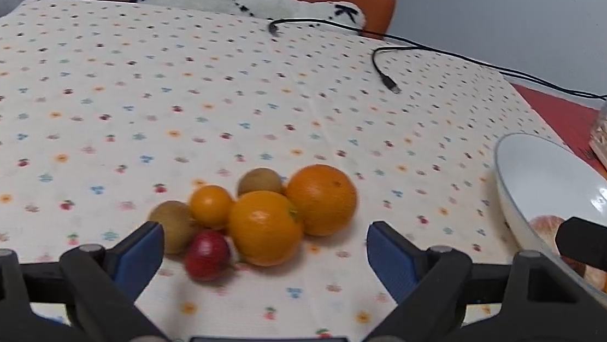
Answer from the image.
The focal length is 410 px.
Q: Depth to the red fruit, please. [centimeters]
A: 18.1
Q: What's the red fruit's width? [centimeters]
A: 2.6
